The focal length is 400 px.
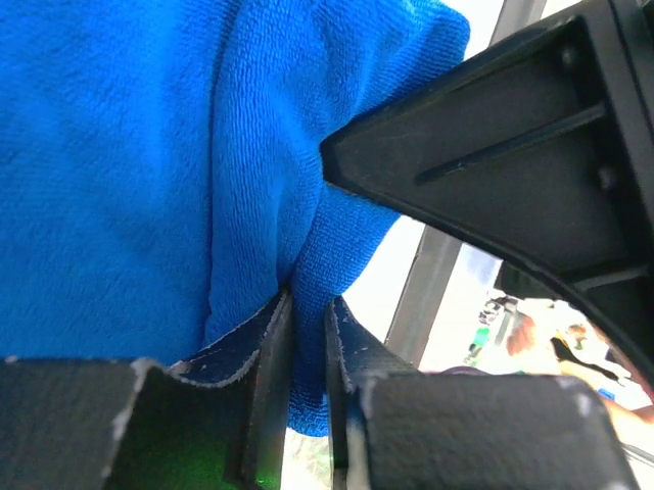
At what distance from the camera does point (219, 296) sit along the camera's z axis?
0.12 meters

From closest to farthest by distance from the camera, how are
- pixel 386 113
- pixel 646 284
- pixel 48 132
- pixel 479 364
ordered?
pixel 48 132, pixel 646 284, pixel 386 113, pixel 479 364

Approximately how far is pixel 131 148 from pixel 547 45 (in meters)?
0.10

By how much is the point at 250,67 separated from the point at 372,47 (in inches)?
1.28

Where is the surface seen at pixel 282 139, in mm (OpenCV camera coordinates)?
(-12, -30, 111)

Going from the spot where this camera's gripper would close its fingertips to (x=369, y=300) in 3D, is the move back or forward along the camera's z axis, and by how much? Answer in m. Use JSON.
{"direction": "forward", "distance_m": 0.110}

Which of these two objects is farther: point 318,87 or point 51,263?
point 318,87

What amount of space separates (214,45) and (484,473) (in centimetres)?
10.6

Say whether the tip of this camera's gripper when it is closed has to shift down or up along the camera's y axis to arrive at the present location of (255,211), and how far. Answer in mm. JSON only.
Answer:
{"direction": "up", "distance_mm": 28}

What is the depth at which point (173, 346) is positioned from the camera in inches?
4.79

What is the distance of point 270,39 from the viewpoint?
102mm

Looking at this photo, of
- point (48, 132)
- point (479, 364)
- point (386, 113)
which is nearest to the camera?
point (48, 132)

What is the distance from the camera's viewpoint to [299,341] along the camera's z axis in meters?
0.13

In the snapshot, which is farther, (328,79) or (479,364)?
(479,364)

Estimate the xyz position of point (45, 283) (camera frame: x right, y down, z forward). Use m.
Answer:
(-0.059, 0.008, 0.084)

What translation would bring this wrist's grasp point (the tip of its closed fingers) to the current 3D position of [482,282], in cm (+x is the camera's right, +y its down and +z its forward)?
(26.3, 3.9, 50.3)

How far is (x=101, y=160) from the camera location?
0.09m

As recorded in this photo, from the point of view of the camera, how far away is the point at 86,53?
0.250 ft

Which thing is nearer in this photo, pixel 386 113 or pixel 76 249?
pixel 76 249

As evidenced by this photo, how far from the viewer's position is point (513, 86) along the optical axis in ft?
0.34

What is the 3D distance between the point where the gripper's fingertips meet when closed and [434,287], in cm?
25.1

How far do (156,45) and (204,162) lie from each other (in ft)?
0.10

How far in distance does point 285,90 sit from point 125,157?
4.5cm

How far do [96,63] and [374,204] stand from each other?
0.283ft

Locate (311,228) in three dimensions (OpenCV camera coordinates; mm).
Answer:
(-5, -6, 131)

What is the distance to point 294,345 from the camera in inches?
5.17

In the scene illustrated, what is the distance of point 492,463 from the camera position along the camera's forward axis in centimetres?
2.9
